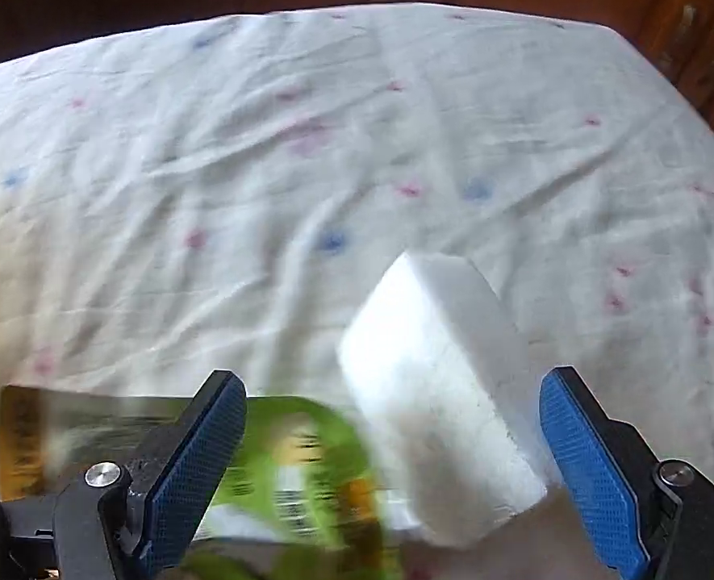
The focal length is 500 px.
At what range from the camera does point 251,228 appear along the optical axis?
0.21 m

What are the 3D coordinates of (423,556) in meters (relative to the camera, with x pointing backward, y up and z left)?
(-0.152, -0.092, -0.021)

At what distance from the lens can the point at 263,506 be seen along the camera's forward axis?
0.438 feet

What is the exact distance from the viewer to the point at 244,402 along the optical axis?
11.5cm

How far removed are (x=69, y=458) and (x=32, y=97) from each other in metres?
0.23

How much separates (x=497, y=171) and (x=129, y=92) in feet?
0.68

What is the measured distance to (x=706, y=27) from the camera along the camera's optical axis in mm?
498

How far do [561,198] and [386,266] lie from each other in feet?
0.33

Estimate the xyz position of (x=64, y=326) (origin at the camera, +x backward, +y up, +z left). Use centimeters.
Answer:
(-17.9, -1.7, 12.0)

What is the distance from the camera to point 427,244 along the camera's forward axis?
0.697 ft

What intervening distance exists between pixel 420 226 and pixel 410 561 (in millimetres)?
138

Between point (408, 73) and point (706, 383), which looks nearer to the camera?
point (706, 383)

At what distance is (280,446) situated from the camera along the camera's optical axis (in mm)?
159

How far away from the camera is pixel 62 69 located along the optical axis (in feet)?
0.83

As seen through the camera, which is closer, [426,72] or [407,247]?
[407,247]

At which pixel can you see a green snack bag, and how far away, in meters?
(300, 499), 0.137 meters

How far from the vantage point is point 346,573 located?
0.12m

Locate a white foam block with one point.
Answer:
(445, 402)

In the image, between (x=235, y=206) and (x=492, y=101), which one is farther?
(x=492, y=101)
